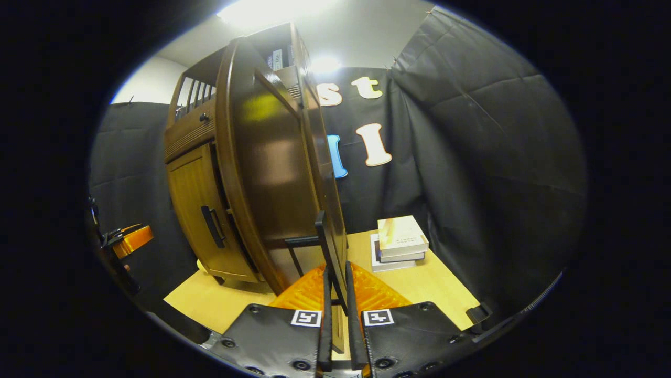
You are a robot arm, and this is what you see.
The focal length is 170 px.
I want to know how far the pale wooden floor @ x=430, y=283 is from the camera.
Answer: 413 mm
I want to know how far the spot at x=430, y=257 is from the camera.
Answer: 546 mm
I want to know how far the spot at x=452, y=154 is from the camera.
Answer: 670 mm
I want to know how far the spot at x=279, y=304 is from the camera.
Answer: 72 mm
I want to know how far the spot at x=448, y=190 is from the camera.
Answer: 764 mm
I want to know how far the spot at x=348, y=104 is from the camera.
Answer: 1007 mm
